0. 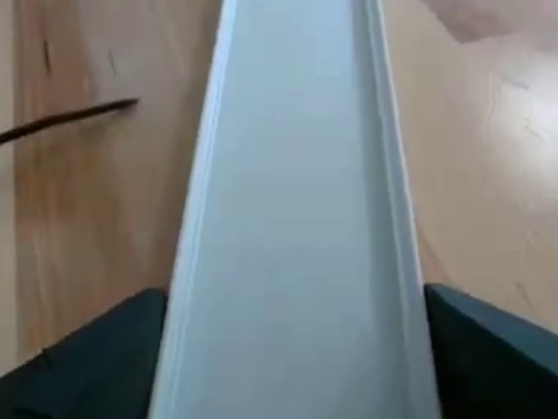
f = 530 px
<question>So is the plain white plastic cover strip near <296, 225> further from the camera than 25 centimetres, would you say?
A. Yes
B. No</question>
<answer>B</answer>
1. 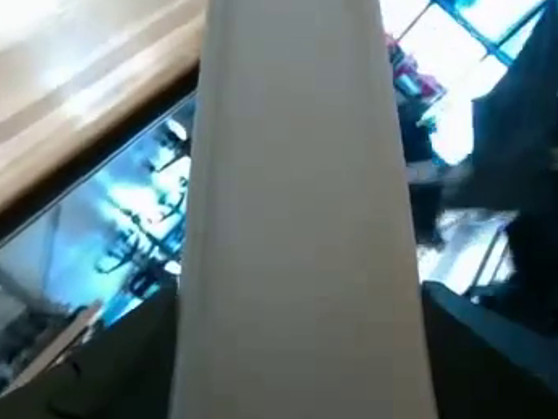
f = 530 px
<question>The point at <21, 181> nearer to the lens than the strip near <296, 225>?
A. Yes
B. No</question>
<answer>B</answer>
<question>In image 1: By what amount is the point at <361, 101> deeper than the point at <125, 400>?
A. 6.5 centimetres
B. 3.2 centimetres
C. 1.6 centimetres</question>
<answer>B</answer>
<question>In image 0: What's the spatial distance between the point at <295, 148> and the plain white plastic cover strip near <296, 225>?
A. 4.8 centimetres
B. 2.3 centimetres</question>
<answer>B</answer>
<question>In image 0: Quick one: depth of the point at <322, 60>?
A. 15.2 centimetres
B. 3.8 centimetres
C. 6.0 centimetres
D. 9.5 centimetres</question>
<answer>A</answer>
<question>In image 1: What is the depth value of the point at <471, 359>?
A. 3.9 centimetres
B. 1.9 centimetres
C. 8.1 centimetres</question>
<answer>C</answer>
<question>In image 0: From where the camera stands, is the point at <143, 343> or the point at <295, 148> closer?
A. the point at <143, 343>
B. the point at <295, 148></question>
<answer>A</answer>
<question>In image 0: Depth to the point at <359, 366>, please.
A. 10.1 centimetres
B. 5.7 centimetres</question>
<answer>A</answer>
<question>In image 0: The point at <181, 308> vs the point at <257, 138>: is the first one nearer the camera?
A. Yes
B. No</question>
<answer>A</answer>
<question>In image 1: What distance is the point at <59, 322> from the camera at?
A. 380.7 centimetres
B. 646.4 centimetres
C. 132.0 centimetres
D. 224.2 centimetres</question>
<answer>D</answer>
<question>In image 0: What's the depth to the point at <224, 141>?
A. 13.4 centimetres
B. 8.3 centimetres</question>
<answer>A</answer>
